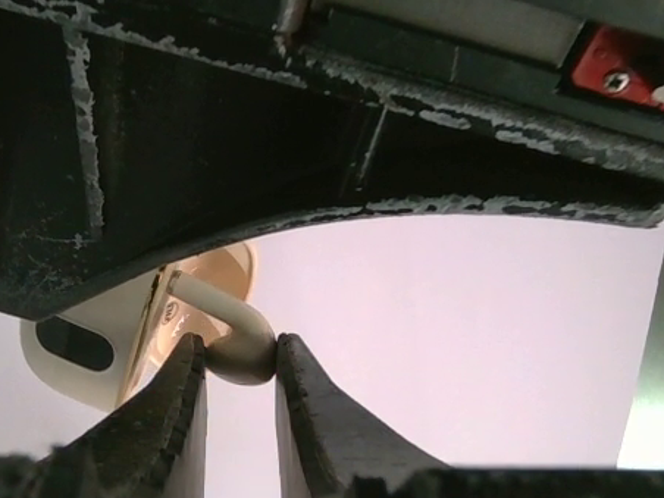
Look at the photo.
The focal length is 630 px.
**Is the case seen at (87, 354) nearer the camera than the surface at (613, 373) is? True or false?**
true

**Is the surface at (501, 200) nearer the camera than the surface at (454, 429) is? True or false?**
true

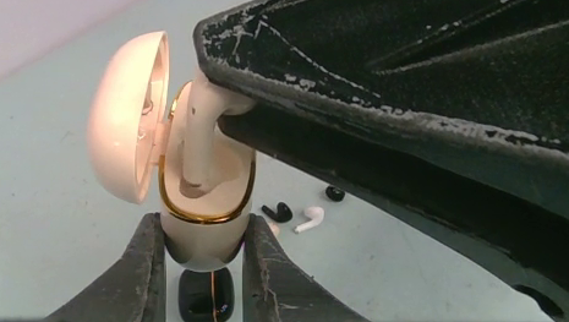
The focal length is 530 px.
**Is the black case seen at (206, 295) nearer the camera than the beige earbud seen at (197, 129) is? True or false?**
false

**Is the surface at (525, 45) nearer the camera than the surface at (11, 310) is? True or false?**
true

